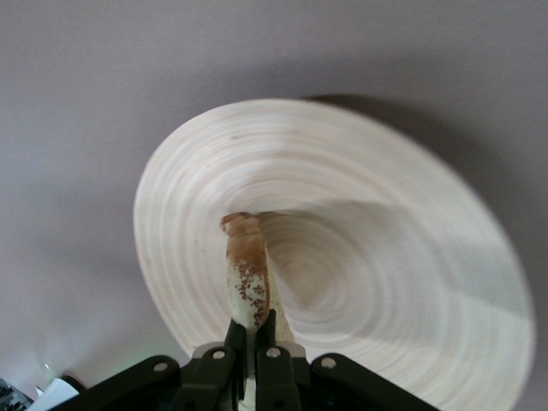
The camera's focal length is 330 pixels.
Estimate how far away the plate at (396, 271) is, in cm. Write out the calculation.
Real size ≈ 27.5 cm
Edge pixels: (135, 202), (526, 288)
Apparent size = √((526 - 135)² + (288 - 202)²) = 400 px
Distance from the camera = focal length · real size / apparent size = 330 · 27.5 / 400 = 22.7 cm
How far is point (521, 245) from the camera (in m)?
0.201
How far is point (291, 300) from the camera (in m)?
0.266
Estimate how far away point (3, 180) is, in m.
0.472
